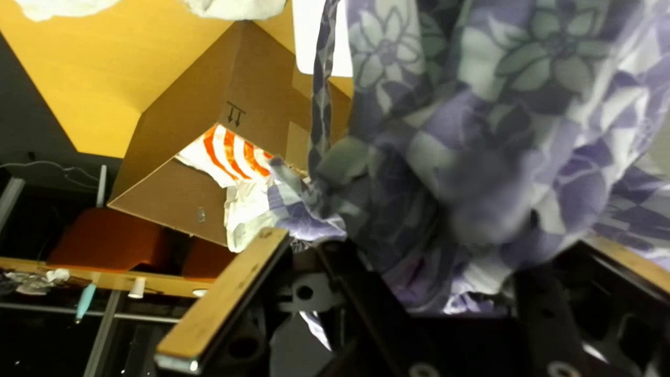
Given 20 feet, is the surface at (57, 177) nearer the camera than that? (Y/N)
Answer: Y
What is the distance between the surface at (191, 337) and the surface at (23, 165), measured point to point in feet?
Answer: That's roughly 11.0 feet.
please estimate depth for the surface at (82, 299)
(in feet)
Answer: Looks like 8.6 feet.
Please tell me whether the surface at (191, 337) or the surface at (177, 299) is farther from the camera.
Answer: It's the surface at (177, 299).
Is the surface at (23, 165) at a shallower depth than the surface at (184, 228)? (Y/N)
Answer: N
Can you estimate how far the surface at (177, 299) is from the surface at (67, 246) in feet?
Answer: Somewhere around 2.9 feet.
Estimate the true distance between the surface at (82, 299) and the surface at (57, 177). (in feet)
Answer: The distance is about 3.0 feet.
